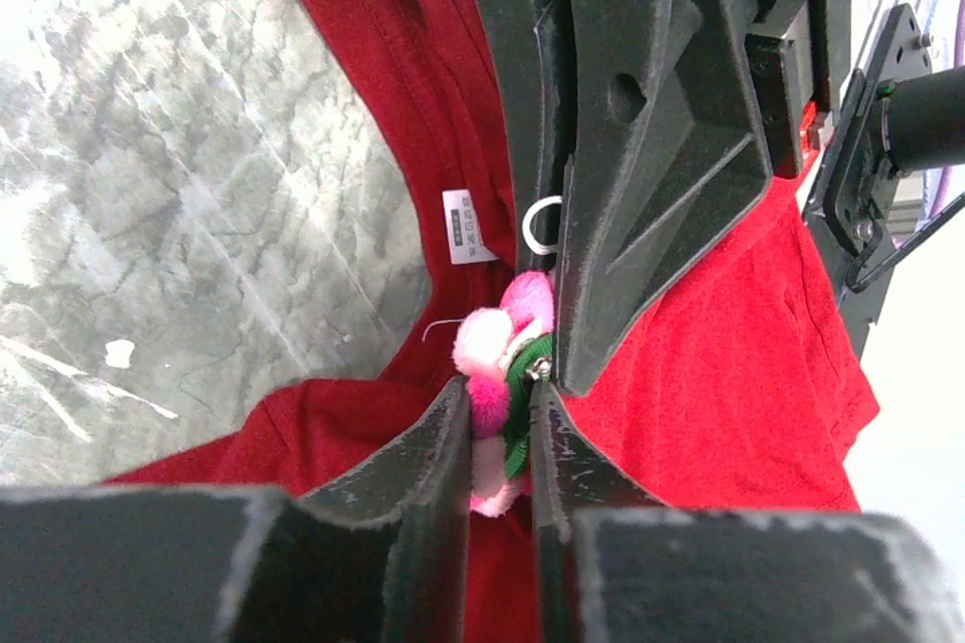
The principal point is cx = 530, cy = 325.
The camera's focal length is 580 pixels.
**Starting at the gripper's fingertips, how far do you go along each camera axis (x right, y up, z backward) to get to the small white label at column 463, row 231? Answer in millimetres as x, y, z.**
(-17, 50, -51)

